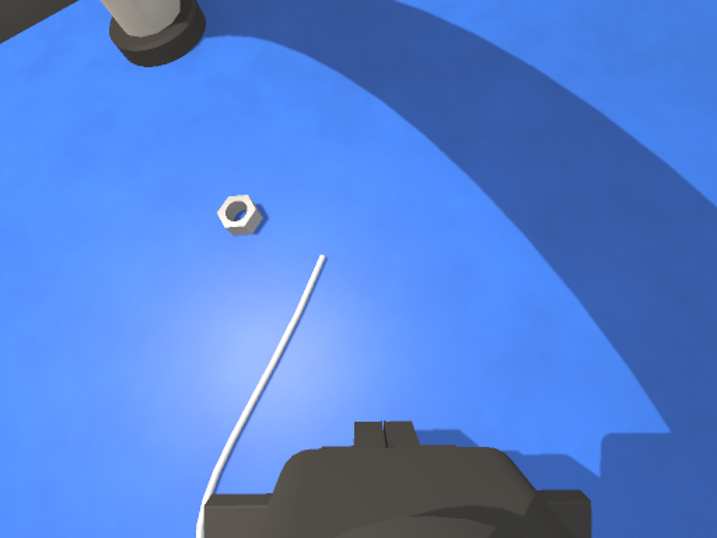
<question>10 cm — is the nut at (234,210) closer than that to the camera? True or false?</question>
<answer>False</answer>
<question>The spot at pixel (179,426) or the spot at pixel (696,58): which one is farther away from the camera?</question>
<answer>From the camera's viewpoint, the farther of the spot at pixel (179,426) and the spot at pixel (696,58) is the spot at pixel (696,58).</answer>
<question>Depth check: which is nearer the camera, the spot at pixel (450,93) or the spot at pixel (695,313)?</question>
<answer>The spot at pixel (450,93) and the spot at pixel (695,313) differ in depth, and the closer of them is the spot at pixel (695,313).</answer>
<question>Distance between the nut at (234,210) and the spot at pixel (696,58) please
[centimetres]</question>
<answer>The distance of the nut at (234,210) from the spot at pixel (696,58) is about 36.6 cm.</answer>
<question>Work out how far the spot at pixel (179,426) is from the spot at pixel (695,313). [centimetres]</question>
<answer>The Euclidean distance from the spot at pixel (179,426) to the spot at pixel (695,313) measures 31.7 cm.</answer>
